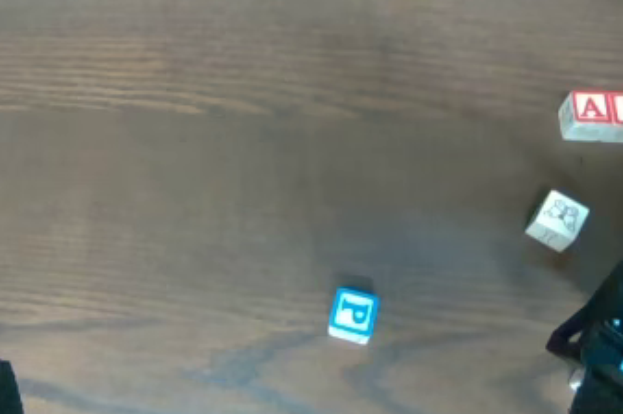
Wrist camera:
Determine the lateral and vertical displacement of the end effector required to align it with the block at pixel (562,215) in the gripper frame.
Right by 20.2 cm / down by 14.6 cm.
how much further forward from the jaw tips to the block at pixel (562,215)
31.6 cm.
